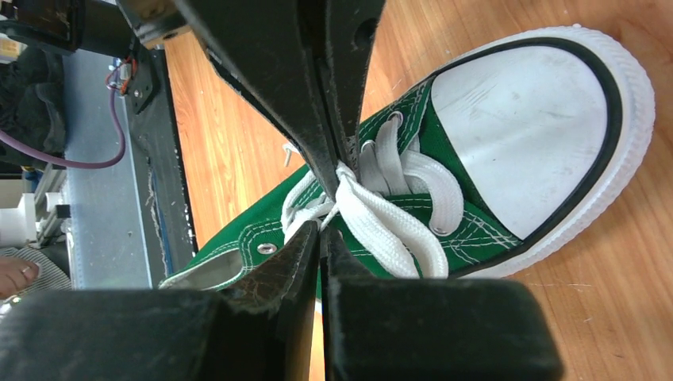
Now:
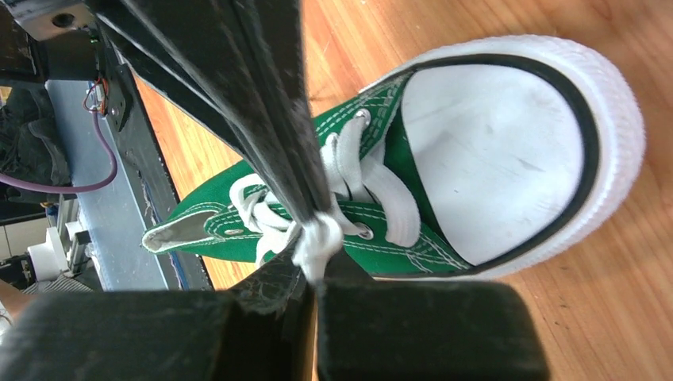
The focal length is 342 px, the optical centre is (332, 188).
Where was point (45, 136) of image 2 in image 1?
[50, 101]
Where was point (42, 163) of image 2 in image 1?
[39, 127]
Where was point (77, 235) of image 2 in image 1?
[57, 208]
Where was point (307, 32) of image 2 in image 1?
[378, 65]
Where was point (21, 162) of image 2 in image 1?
[17, 121]
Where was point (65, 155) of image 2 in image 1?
[65, 124]
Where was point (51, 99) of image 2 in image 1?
[65, 66]
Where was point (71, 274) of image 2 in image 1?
[37, 245]
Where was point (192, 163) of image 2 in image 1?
[213, 163]
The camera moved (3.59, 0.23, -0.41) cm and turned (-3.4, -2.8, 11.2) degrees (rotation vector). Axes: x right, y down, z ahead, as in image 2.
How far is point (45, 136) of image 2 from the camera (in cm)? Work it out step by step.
In image 1: (50, 101)
Lens distortion: small
Without the rotation = (50, 101) rotated by (3.4, 2.8, -11.2) degrees = (61, 137)
Disparity in x = 61 − 45 = 16 px
Pixels from centre = 61 − 332 = -271 px
Depth = (focal length × move right − pixels from centre × move ahead) ÷ disparity = (342 × 3.59 − (-271) × (-0.41)) ÷ 16 = (1227.78 − 111.11) ÷ 16 = 1116.67 ÷ 16 = 69.8 cm
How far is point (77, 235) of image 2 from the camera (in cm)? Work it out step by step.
In image 1: (57, 208)
Lens distortion: small
Without the rotation = (57, 208) rotated by (3.4, 2.8, -11.2) degrees = (92, 237)
Disparity in x = 92 − 77 = 15 px
Pixels from centre = 92 − 332 = -240 px
Depth = (focal length × move right − pixels from centre × move ahead) ÷ disparity = (342 × 3.59 − (-240) × (-0.41)) ÷ 15 = (1227.78 − 98.4) ÷ 15 = 1129.38 ÷ 15 = 75.3 cm
